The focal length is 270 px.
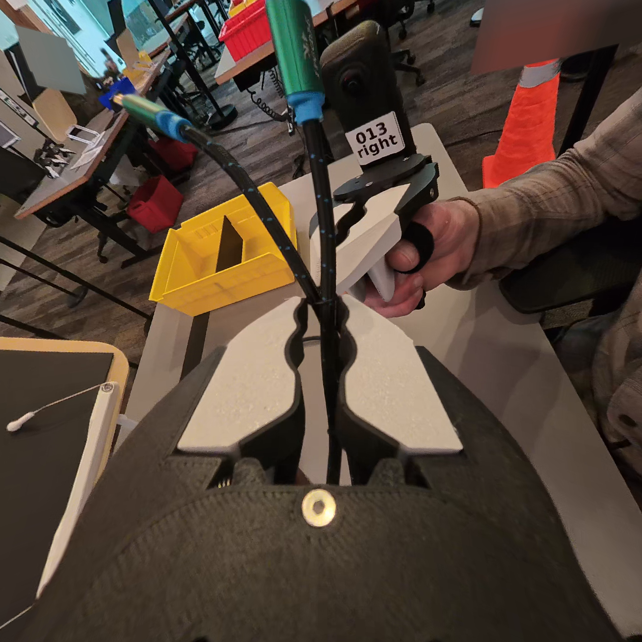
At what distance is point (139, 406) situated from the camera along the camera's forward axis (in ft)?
1.844

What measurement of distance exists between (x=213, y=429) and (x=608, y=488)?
390 mm

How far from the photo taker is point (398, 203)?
0.155 m

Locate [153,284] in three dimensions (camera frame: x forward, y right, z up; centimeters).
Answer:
(55.6, -34.5, 7.5)

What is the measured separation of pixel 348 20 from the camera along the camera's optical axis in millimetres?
1404

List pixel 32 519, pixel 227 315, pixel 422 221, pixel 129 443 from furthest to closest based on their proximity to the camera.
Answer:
pixel 227 315
pixel 32 519
pixel 422 221
pixel 129 443

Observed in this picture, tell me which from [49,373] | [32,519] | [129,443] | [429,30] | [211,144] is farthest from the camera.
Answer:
[429,30]

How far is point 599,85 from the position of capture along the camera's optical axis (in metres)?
0.442

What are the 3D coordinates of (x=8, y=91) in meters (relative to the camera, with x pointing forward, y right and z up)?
(4.007, -4.653, 3.420)

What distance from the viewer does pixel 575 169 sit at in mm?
285

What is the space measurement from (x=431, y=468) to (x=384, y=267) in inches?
5.02

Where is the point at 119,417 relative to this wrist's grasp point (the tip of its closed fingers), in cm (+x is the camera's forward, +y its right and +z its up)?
(23.0, -27.9, -14.3)

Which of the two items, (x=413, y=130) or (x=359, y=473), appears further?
(x=413, y=130)

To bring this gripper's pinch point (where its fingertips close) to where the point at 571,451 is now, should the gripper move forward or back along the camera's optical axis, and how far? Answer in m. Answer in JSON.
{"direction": "forward", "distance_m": 0.143}

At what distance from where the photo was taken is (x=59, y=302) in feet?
8.902

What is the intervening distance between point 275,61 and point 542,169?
63.57 inches

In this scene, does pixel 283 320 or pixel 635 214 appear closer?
pixel 283 320

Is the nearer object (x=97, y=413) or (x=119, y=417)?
(x=97, y=413)

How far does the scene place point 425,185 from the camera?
0.160 metres

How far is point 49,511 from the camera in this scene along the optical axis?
27.7 cm

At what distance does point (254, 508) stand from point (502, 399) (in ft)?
1.212

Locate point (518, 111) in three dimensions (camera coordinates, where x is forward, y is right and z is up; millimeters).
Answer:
(1075, 788, 834)

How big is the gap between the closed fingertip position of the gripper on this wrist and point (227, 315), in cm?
48.6

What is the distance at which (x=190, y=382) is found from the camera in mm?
79

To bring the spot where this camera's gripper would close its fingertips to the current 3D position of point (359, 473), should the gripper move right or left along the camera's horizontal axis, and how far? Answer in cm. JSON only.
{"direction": "right", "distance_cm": 4.7}

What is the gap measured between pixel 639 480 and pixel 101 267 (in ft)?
11.831

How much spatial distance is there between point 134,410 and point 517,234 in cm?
70.8
